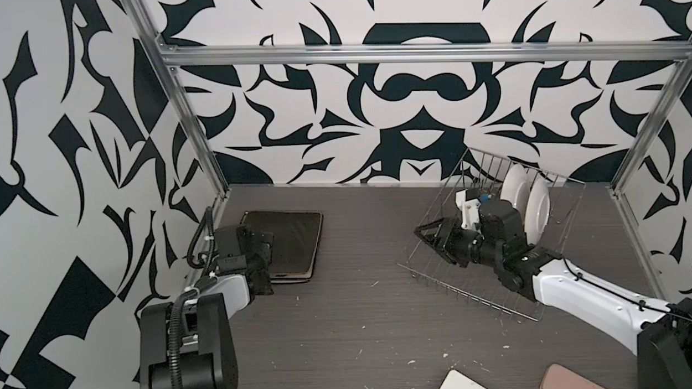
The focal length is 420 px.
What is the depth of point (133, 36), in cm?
89.9
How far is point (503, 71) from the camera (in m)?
1.023
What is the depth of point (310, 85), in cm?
104.5
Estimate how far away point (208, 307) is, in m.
0.509
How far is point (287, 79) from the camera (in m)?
1.033
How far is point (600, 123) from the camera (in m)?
1.132
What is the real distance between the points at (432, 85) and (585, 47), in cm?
36.3
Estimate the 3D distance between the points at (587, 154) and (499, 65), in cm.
40.4
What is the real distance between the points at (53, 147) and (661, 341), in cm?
92.0
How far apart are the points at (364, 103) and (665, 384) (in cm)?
89.3
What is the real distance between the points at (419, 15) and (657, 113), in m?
0.658
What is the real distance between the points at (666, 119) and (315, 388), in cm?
108.1
